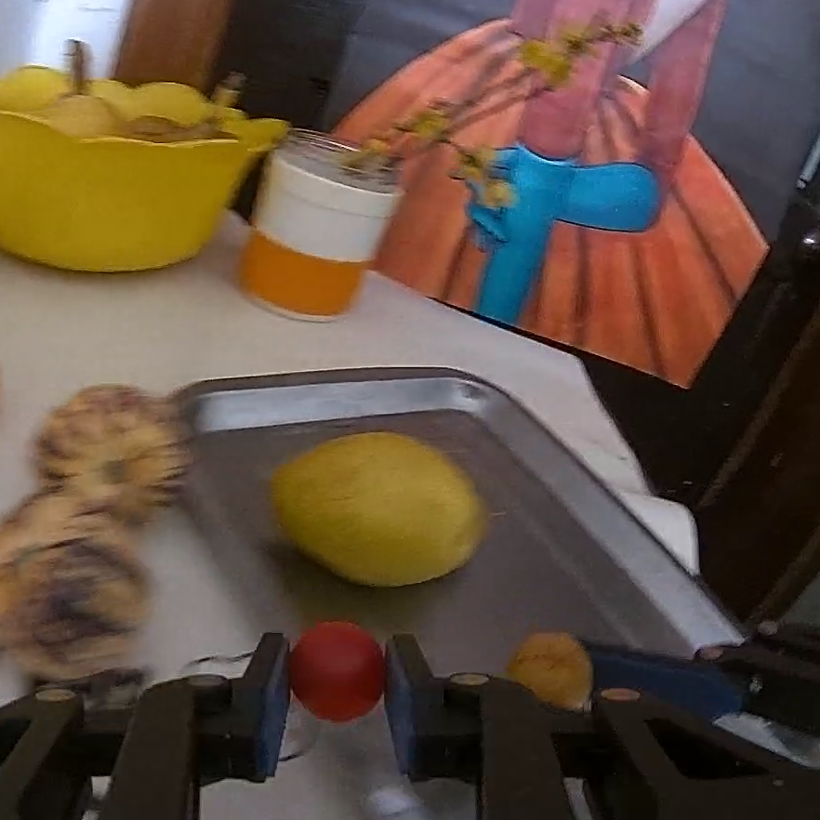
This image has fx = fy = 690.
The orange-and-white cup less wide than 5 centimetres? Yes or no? no
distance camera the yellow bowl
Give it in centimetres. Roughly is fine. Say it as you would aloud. thirty-two centimetres
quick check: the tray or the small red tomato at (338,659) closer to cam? the small red tomato
